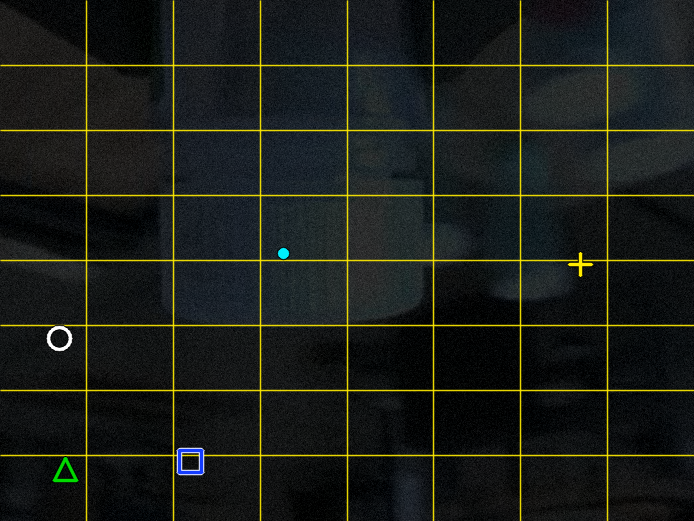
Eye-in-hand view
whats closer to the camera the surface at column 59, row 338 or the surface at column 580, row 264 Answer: The surface at column 580, row 264.
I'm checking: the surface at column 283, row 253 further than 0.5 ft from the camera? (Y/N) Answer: N.
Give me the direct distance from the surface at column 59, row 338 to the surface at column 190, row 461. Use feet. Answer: 7.6 ft.
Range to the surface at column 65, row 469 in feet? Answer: 18.5 ft.
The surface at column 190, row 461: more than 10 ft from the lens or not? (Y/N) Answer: Y.
